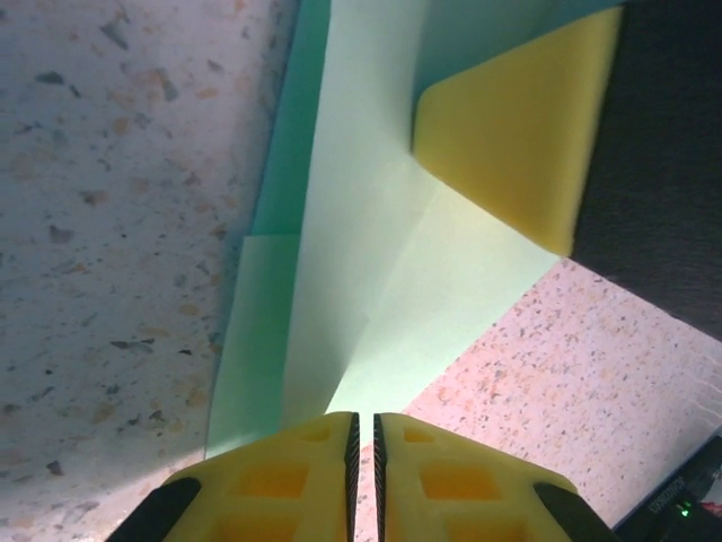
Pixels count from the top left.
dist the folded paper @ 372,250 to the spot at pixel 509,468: 51 mm
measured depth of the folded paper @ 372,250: 98 mm
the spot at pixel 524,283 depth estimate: 136 mm
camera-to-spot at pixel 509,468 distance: 66 mm
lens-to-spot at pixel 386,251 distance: 101 mm
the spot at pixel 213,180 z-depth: 74 mm
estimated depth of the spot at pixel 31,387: 70 mm
